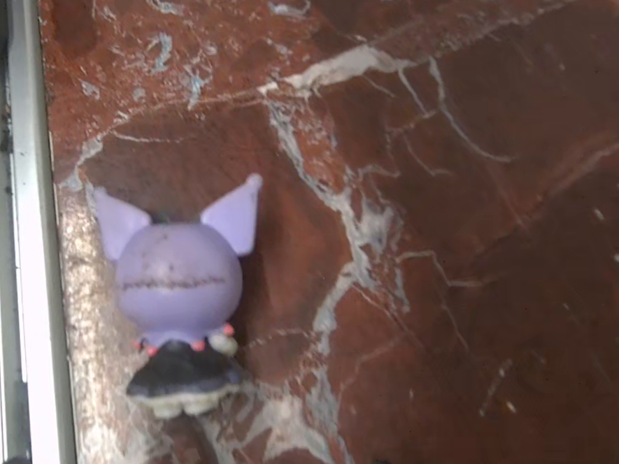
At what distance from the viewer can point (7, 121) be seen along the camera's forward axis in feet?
0.527

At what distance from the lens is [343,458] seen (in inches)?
5.90

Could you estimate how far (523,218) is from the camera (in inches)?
6.87

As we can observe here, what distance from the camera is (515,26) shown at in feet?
0.632

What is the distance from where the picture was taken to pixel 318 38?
18.3 cm

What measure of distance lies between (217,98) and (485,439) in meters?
0.133

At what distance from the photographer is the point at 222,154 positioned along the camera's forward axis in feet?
0.551

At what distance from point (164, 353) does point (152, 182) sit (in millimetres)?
63

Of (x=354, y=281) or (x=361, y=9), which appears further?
(x=361, y=9)

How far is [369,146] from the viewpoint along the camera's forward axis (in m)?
0.175

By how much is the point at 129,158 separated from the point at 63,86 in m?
0.041

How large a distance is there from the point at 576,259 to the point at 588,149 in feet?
0.118

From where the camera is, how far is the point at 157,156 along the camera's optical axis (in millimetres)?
165

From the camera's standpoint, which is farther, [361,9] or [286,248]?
[361,9]

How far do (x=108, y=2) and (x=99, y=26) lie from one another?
1.1cm

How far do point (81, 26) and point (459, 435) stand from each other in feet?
0.624

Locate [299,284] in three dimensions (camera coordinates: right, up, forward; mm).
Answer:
(-5, -16, 160)

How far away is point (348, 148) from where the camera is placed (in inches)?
6.84

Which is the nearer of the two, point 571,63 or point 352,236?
point 352,236

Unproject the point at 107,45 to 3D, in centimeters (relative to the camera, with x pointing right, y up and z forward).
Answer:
(-8.0, 7.0, 17.3)

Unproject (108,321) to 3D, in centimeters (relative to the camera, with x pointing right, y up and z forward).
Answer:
(-6.8, -2.9, 14.9)
